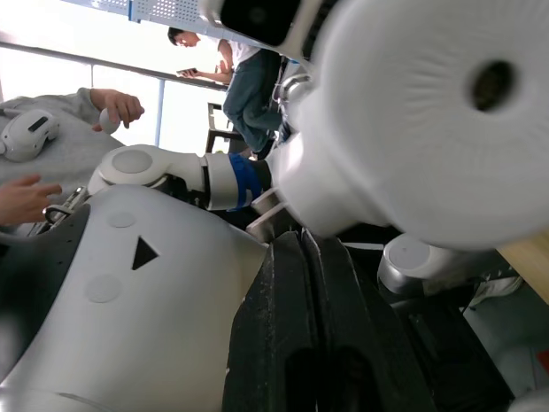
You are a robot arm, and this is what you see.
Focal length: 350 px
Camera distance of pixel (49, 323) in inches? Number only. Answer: 7.8
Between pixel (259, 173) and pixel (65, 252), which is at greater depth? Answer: pixel (259, 173)
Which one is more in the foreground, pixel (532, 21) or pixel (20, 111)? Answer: pixel (532, 21)
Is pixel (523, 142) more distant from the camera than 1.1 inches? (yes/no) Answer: yes
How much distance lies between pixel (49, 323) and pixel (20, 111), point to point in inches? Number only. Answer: 35.3
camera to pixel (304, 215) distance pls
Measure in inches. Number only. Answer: 3.2
